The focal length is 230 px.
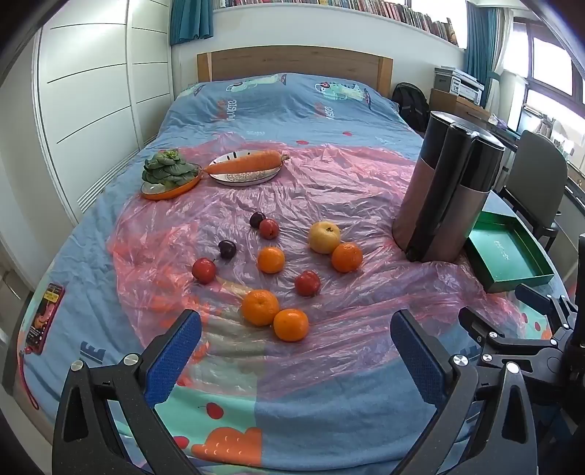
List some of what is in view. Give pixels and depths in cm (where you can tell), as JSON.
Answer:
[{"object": "kettle", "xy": [444, 190], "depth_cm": 21.1}, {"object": "phone", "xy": [44, 314]}]

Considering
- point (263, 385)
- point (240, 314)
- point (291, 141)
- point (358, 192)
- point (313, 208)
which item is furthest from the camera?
point (291, 141)

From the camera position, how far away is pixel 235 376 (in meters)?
0.213

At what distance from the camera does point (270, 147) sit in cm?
61.5

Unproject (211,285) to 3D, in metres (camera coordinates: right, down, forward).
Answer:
(-0.114, 0.055, 0.295)

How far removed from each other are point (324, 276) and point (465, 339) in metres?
0.233

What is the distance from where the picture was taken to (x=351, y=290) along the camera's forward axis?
290 mm

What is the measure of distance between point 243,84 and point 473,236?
1361 millimetres

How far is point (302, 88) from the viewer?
1040mm

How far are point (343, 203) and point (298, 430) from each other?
0.374 m

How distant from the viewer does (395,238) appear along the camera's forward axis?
0.384 meters

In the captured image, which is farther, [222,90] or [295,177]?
[222,90]

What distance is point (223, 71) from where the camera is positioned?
1.296 metres

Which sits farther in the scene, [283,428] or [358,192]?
[358,192]

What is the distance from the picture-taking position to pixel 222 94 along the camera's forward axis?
1022mm

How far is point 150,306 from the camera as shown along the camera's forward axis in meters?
0.255

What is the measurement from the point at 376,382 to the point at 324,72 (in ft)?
6.205

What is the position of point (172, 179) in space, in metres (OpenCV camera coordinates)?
(-0.289, -0.160, 0.463)
